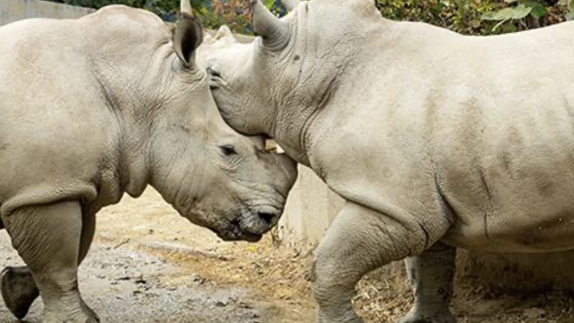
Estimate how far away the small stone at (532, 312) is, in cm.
563.3
